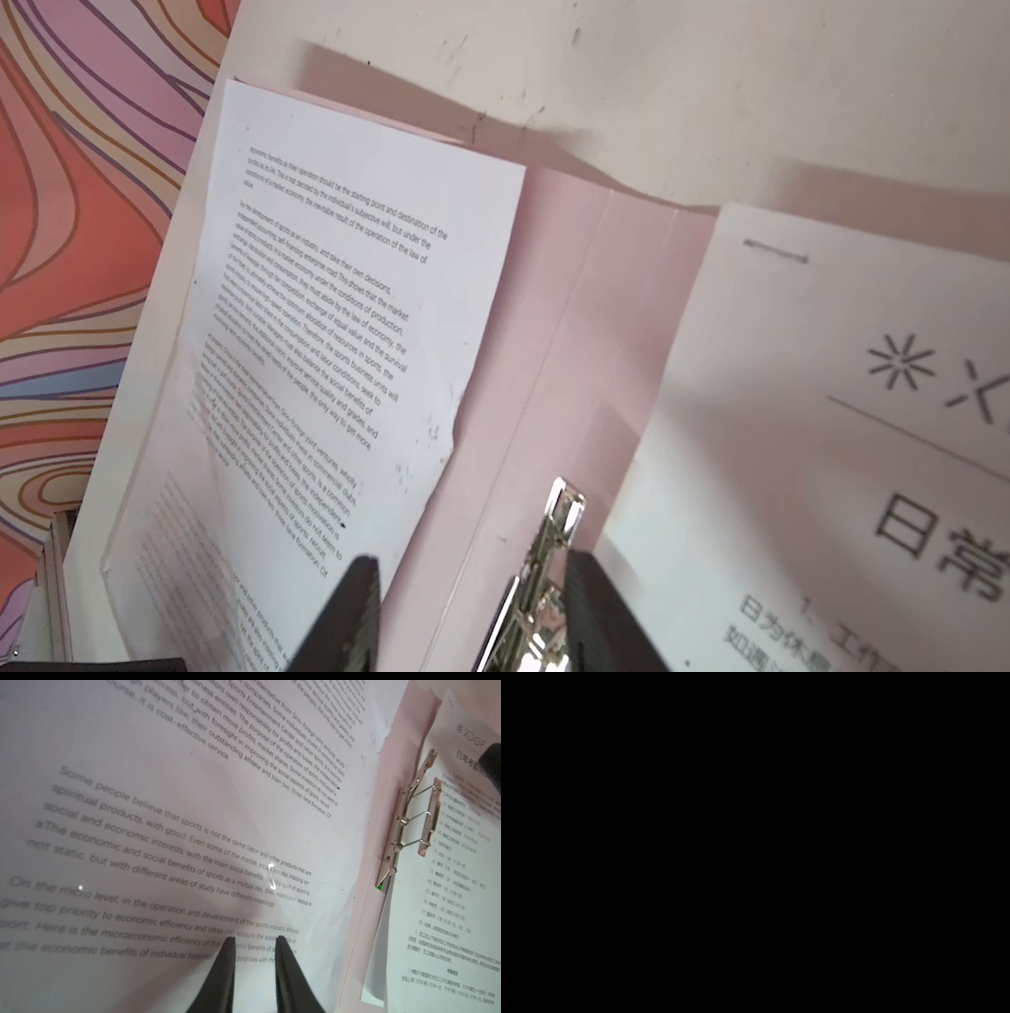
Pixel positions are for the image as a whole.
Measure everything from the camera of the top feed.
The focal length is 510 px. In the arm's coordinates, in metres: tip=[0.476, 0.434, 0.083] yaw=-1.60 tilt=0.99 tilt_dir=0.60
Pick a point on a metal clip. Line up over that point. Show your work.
Metal clip: pixel (540, 595)
Where the gripper would land: (612, 540)
Offset right in the image ≈ -0.025 m
Offset up in the image ≈ -0.017 m
Image right, in the arm's axes = (cos(yaw), sin(yaw)) = (cos(-1.60), sin(-1.60)) = (-0.029, -1.000)
Image up, in the arm's axes = (-sin(yaw), cos(yaw)) = (1.000, -0.029)
Move = offset right × image right + offset up × image up = -0.025 × (-0.029, -1.000) + (-0.017) × (1.000, -0.029) = (-0.016, 0.025) m
New position = tip + move = (0.476, 0.434) + (-0.016, 0.025) = (0.460, 0.459) m
Distance to move = √((-0.016)² + 0.025²) = 0.030 m
Already lined up (within 0.02 m)? 0.030 ≥ 0.02, so no
